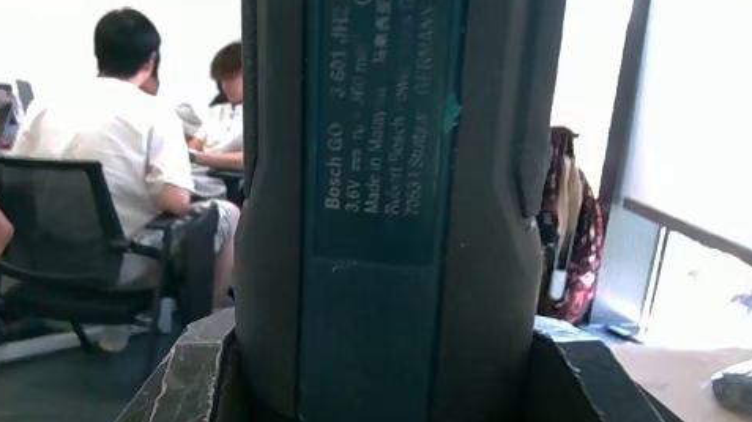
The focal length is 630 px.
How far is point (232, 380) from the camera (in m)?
0.074
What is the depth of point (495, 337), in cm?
7.0
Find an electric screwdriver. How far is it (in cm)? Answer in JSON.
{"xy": [404, 0], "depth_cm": 5.9}
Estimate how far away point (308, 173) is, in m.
0.065
